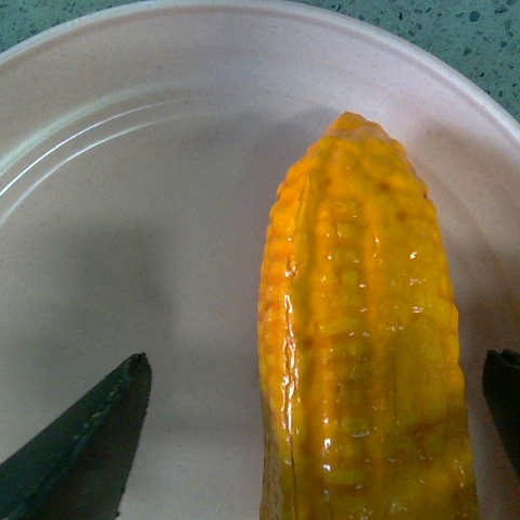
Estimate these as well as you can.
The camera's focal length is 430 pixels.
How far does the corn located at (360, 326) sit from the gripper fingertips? around 1.0 inches
